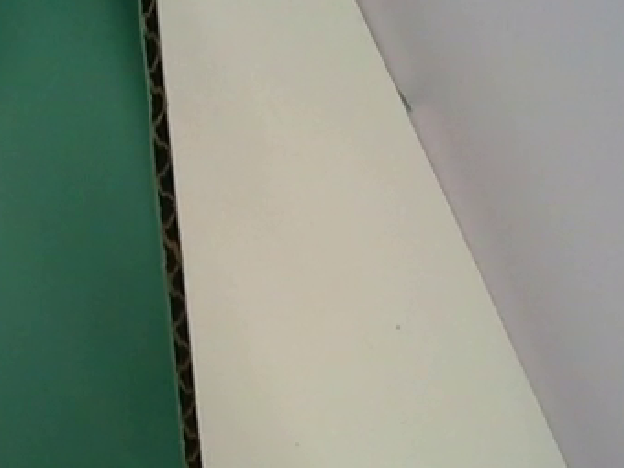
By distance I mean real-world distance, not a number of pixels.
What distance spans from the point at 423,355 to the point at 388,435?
0.060 m

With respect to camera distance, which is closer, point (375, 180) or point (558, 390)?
point (375, 180)

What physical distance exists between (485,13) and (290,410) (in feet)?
0.899

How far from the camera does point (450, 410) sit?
0.397 metres

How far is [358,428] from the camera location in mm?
321

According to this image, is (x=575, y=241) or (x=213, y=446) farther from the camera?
(x=575, y=241)

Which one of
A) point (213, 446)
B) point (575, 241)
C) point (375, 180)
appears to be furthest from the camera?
point (575, 241)

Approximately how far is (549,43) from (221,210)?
24.6 centimetres

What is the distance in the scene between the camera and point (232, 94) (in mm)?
303

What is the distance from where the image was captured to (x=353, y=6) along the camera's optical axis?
0.419 m

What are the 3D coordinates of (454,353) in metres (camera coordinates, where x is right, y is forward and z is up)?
(0.080, 0.419, -0.068)

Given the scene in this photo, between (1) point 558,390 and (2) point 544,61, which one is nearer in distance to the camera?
(2) point 544,61

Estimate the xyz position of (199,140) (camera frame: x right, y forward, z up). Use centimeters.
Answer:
(-4.4, 27.8, 3.6)

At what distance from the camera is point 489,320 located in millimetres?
472

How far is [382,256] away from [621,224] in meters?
0.161

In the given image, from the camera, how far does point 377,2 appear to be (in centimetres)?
46.6

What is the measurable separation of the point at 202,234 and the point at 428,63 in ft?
0.822

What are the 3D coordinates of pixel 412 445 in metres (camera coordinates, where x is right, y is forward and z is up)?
(0.048, 0.356, -0.104)

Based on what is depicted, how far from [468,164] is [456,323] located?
0.107 metres

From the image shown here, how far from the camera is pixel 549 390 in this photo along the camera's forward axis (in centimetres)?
50.2

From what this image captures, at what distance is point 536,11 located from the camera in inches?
16.89

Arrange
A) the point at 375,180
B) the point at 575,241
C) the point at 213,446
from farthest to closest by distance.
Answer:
the point at 575,241, the point at 375,180, the point at 213,446

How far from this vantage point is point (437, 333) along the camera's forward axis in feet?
1.336
